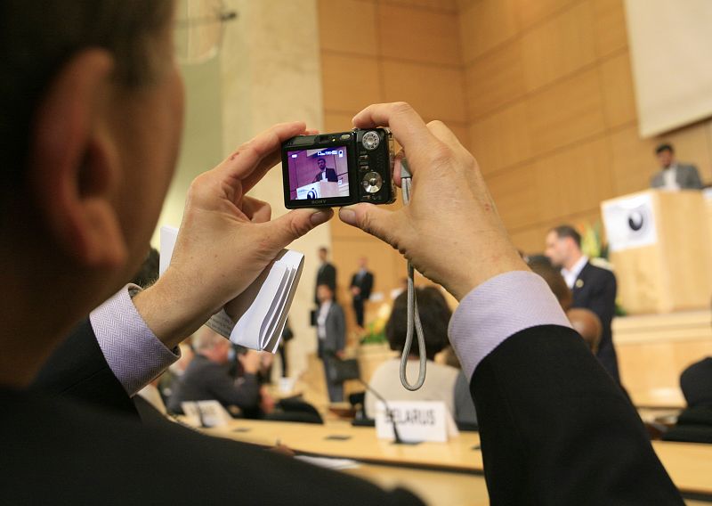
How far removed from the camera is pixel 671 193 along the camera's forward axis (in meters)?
6.84

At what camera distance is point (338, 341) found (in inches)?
388

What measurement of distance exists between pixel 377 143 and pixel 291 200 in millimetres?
146

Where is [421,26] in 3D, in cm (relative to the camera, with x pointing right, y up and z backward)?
(107, 370, -1221)

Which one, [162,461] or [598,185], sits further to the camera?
[598,185]

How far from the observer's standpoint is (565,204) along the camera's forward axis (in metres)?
10.4

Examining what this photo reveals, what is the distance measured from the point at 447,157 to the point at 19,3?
1.81 feet

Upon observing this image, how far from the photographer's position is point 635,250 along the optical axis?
6.82 meters

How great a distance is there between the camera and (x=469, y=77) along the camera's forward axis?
12266 mm

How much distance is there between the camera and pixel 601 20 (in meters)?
10.0

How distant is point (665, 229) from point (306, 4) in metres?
6.66

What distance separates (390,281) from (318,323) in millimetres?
1589

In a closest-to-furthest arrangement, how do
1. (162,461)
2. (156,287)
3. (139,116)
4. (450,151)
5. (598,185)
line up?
1. (162,461)
2. (139,116)
3. (450,151)
4. (156,287)
5. (598,185)

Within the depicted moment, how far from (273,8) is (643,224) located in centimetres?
647

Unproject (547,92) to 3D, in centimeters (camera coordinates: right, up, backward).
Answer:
(277, 232, -1082)

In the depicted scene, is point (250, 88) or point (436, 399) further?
point (250, 88)

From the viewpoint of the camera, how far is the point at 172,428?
1.05ft

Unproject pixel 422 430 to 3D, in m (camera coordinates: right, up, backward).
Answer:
(0.22, -0.60, -2.53)

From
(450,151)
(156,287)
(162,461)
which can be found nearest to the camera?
(162,461)

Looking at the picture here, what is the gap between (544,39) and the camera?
10.9 meters

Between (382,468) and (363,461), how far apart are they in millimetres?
97

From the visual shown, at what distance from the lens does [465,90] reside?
1234cm

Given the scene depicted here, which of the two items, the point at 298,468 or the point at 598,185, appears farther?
the point at 598,185
